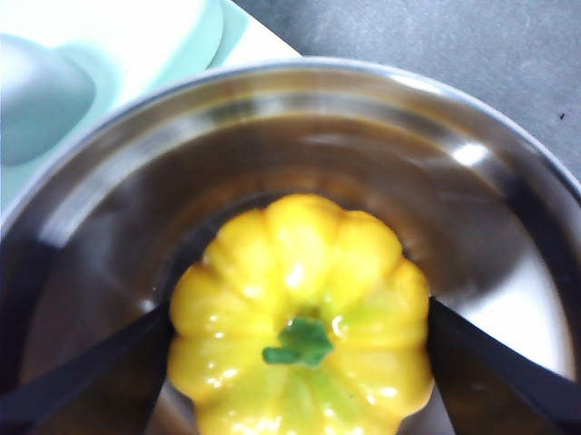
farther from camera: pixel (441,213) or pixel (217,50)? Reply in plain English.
I'd go with pixel (217,50).
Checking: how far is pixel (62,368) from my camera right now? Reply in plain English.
About 0.083 m.
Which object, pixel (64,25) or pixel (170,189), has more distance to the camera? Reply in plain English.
That's pixel (64,25).
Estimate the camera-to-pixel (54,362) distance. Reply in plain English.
Estimated at 0.103 m.
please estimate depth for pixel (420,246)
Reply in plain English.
About 0.125 m from the camera.
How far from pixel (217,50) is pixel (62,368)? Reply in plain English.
Looks like 0.130 m.
